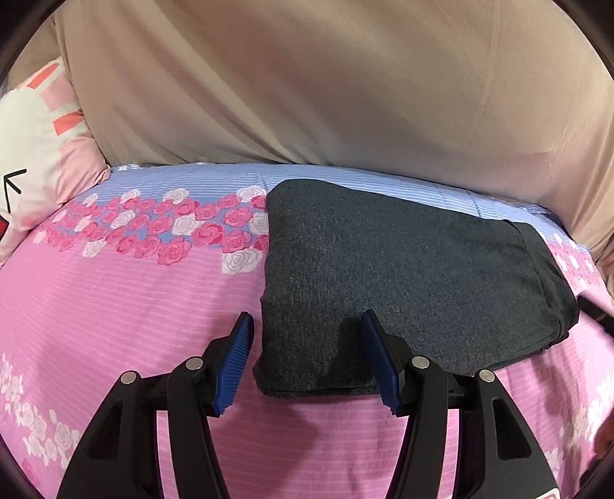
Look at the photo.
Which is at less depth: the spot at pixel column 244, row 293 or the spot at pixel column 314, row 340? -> The closer one is the spot at pixel column 314, row 340.
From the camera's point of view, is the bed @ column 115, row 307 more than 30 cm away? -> Nope
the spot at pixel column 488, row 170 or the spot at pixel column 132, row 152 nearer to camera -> That's the spot at pixel column 488, row 170.
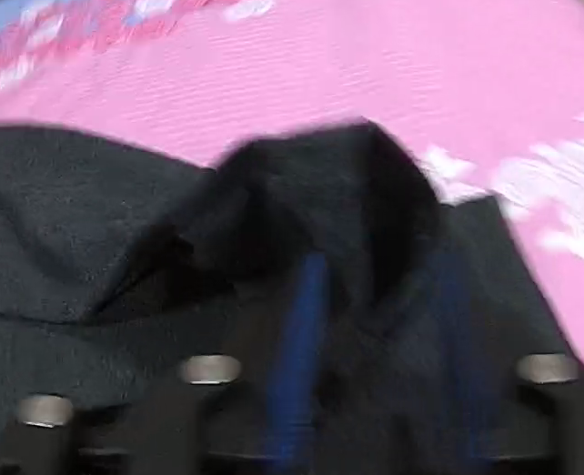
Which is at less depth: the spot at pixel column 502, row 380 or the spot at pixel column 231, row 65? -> The closer one is the spot at pixel column 502, row 380.
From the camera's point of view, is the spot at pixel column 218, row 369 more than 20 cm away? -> Nope
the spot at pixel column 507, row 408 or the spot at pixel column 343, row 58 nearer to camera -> That's the spot at pixel column 507, row 408.
